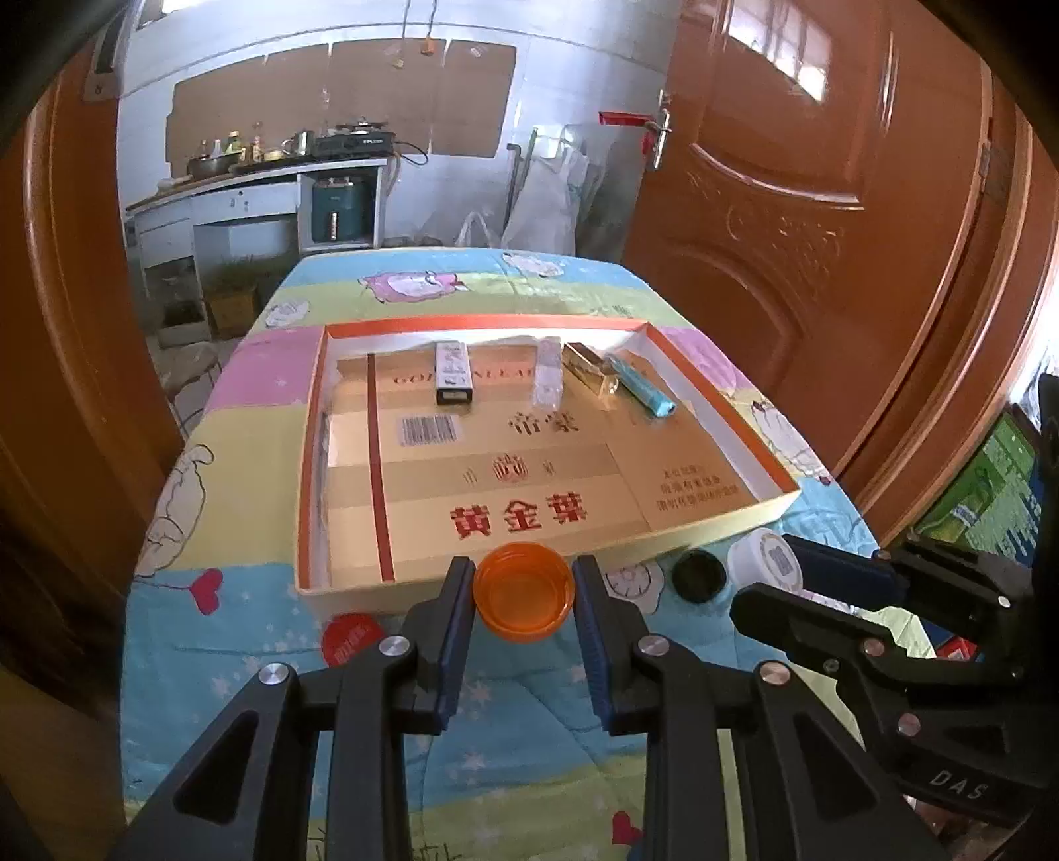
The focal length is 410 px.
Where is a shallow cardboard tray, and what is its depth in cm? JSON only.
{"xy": [312, 464], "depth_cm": 19.7}
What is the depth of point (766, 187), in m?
0.53
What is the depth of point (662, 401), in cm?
30.0
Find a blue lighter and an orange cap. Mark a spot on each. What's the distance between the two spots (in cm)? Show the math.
Blue lighter: at (646, 393), depth ≈ 30.9 cm
Orange cap: at (523, 600), depth ≈ 11.1 cm
Difference in the image plane ≈ 13.5 cm
Depth difference = 30.9 - 11.1 = 19.8 cm
Straight-line distance = sqrt(difference in the image plane^2 + depth difference^2) = sqrt(13.5^2 + 19.8^2) = 24.0 cm
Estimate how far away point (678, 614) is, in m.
0.19
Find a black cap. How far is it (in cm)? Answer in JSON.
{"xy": [699, 577], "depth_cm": 20.1}
